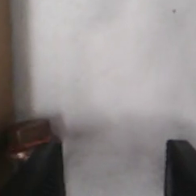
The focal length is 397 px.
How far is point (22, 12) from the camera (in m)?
0.14
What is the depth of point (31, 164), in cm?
10.0
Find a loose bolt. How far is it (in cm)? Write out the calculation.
Location: (28, 137)
Edge pixels: (7, 148), (50, 126)
Apparent size = √((50 − 7)² + (148 − 126)²) = 48 px
Real size ≈ 1.6 cm
Distance from the camera = focal length × real size ÷ apparent size = 397 × 1.6 ÷ 48 = 13.2 cm
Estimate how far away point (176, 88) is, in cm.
13.2
